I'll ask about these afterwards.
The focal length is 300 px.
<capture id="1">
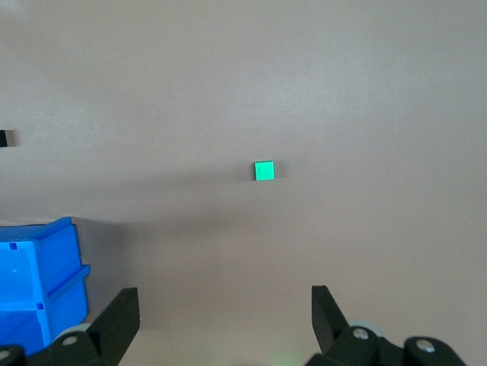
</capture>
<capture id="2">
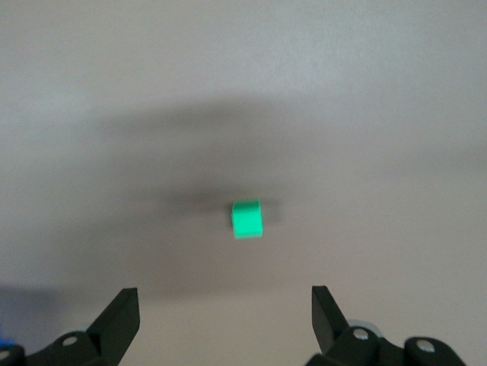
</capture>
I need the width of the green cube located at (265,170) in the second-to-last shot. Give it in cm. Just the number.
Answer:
3.8
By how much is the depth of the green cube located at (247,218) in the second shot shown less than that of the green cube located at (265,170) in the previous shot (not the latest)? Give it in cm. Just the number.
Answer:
21.4
